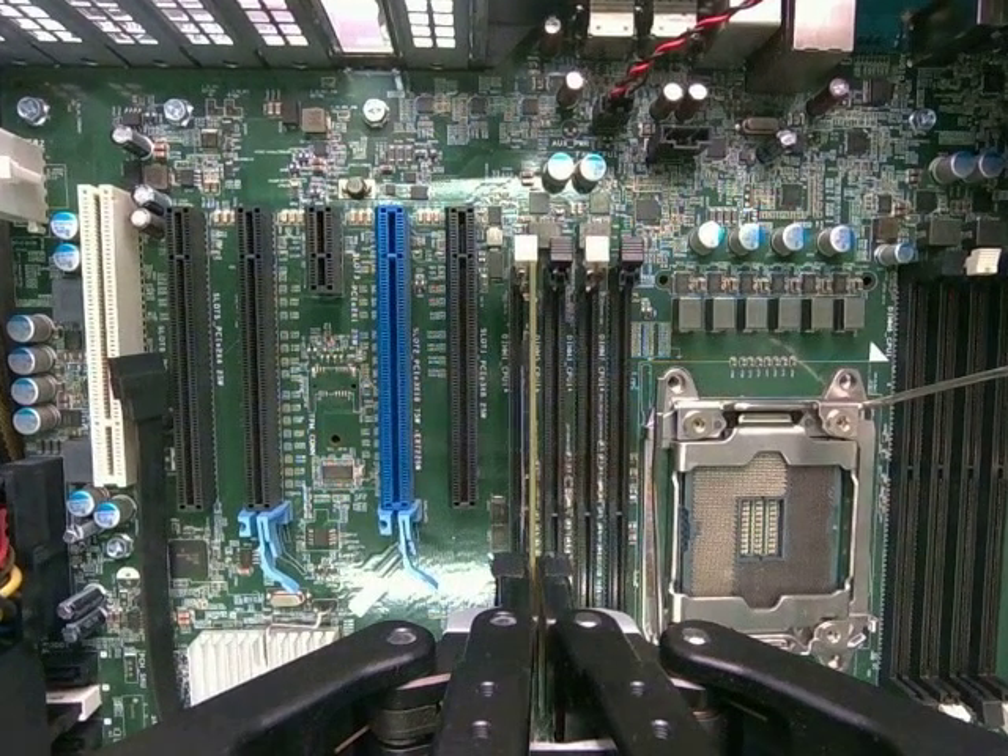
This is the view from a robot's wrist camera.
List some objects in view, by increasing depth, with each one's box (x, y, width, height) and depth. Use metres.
white expansion slot: [77, 184, 66, 303], 0.174 m
cylindrical capacitor: [110, 126, 44, 35], 0.175 m
cylindrical capacitor: [649, 82, 36, 39], 0.179 m
cylindrical capacitor: [556, 71, 30, 38], 0.180 m
cylindrical capacitor: [806, 77, 44, 41], 0.181 m
cylindrical capacitor: [8, 345, 49, 31], 0.181 m
cylindrical capacitor: [11, 375, 47, 31], 0.182 m
cylindrical capacitor: [13, 403, 48, 33], 0.183 m
cylindrical capacitor: [542, 153, 33, 41], 0.183 m
cylindrical capacitor: [6, 313, 49, 30], 0.183 m
cylindrical capacitor: [573, 153, 35, 41], 0.183 m
black expansion slot: [238, 208, 44, 301], 0.184 m
black expansion slot: [165, 206, 52, 304], 0.185 m
cylindrical capacitor: [57, 583, 50, 38], 0.186 m
blue expansion slot: [375, 206, 61, 381], 0.186 m
black expansion slot: [446, 208, 33, 299], 0.186 m
cylindrical capacitor: [688, 220, 36, 35], 0.187 m
cylindrical capacitor: [816, 225, 39, 32], 0.189 m
white heat sink: [186, 630, 153, 76], 0.191 m
cylindrical capacitor: [929, 151, 49, 35], 0.191 m

